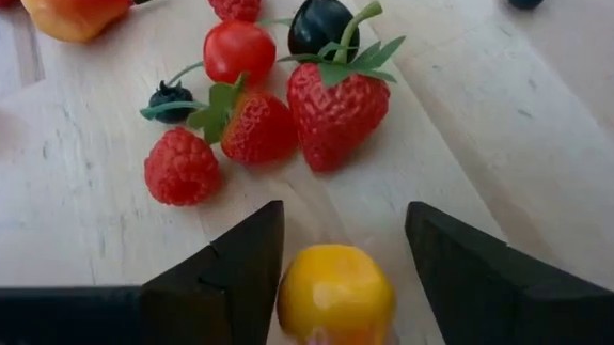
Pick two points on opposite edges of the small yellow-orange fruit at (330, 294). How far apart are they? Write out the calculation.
True size ≈ 2.8 cm
Opposite edges: (279, 294), (394, 294)
Size in the image = 394 − 279 = 115 px
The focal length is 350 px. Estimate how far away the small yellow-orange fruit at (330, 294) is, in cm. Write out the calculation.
Distance from the camera = focal length × true size ÷ size in the image = 350 × 2.8 ÷ 115 = 8.5 cm
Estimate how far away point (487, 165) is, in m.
0.11
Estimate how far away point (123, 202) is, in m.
0.12
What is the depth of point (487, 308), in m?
0.07
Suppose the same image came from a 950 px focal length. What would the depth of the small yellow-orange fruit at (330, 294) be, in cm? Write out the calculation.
Distance from the camera = focal length × true size ÷ size in the image = 950 × 2.8 ÷ 115 = 23.1 cm
